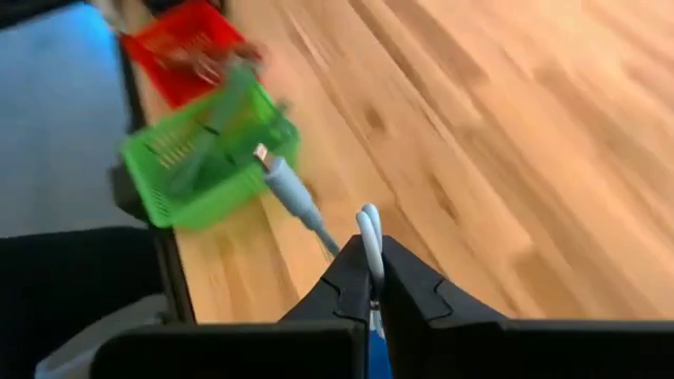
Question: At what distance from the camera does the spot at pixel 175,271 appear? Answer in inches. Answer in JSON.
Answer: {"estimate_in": 13.6}

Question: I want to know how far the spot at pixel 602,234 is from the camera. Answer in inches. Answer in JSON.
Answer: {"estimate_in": 12.7}

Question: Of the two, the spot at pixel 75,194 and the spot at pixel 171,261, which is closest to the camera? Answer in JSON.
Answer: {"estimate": "spot at pixel 171,261"}

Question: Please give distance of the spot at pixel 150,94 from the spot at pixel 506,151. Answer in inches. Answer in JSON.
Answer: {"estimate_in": 17.9}

